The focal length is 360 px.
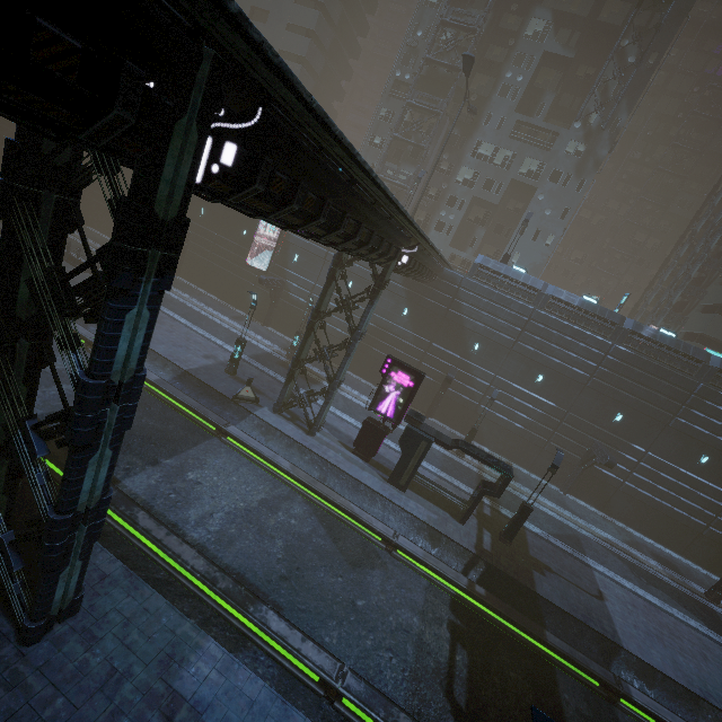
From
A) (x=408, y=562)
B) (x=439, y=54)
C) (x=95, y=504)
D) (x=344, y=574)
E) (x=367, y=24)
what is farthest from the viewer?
(x=367, y=24)

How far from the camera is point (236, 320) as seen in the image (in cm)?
3338

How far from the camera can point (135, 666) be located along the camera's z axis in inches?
326

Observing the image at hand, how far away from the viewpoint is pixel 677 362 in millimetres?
25938

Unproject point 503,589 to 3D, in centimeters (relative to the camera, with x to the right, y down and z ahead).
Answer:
(657, 1052, 1662)

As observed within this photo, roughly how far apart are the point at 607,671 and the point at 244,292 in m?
36.5

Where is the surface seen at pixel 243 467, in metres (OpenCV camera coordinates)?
(-5.70, 5.16, 17.47)

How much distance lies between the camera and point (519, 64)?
38219 mm

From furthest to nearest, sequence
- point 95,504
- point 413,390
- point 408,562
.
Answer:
1. point 413,390
2. point 408,562
3. point 95,504

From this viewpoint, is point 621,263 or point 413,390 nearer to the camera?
point 413,390

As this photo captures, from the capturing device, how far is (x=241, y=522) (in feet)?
47.6

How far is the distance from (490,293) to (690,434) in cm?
1735

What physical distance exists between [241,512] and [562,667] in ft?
47.1

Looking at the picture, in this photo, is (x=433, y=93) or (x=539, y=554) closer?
(x=539, y=554)

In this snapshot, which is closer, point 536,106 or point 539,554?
point 539,554

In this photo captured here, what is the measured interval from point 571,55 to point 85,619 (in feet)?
178

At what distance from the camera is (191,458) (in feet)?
54.3

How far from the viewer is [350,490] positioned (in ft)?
60.7

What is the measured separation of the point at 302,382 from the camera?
26.9m

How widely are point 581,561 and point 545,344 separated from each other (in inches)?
585

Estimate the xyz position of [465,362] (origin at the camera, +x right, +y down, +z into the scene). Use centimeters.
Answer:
(875, 14, 3027)

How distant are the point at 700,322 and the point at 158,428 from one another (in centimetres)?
4725

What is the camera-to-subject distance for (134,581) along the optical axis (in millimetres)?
9867
